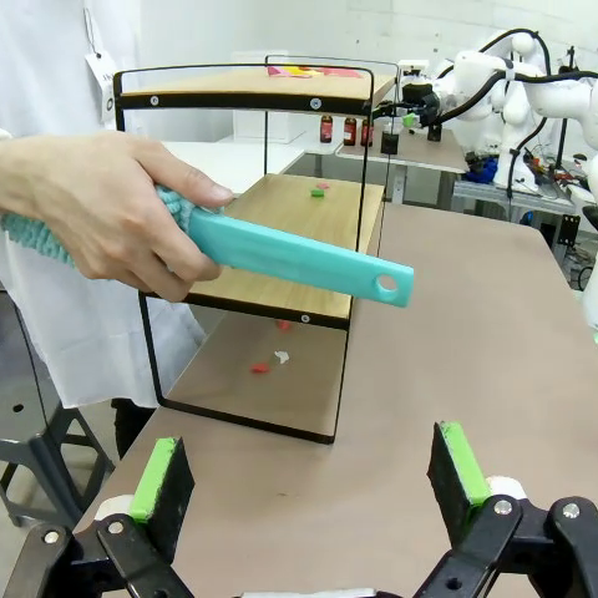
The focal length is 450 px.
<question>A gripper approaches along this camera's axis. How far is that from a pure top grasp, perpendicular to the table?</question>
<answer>59°</answer>
